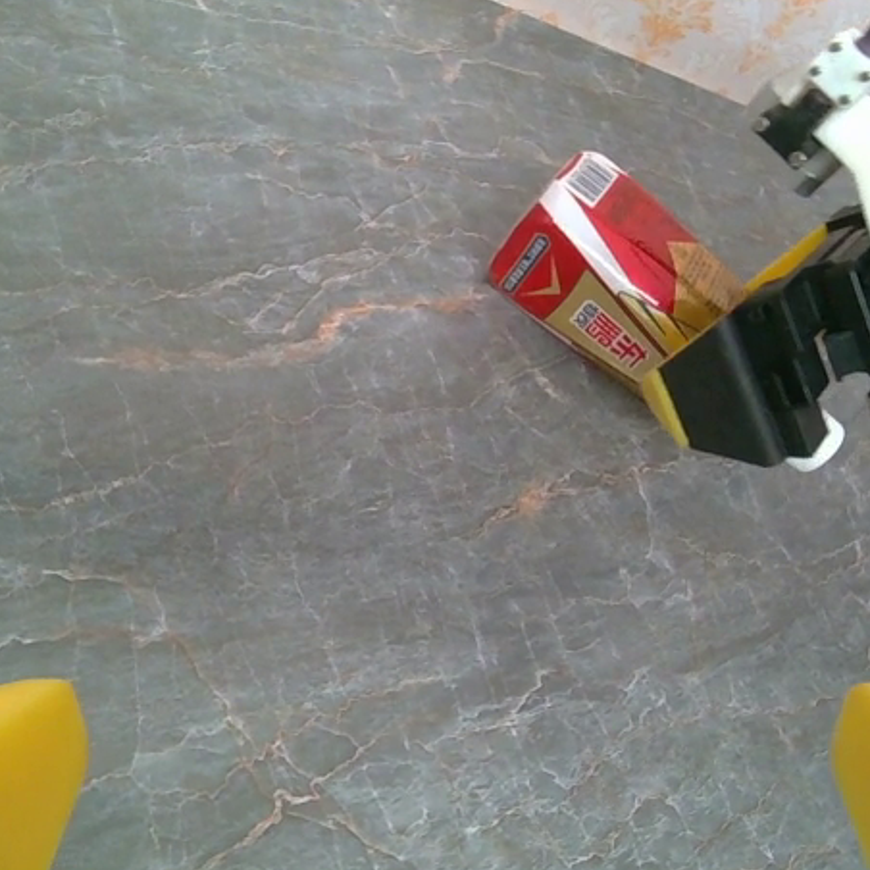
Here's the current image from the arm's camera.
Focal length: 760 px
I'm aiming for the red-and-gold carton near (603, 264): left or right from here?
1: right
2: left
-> 1: right
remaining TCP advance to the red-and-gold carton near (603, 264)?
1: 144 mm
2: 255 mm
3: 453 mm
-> 2: 255 mm
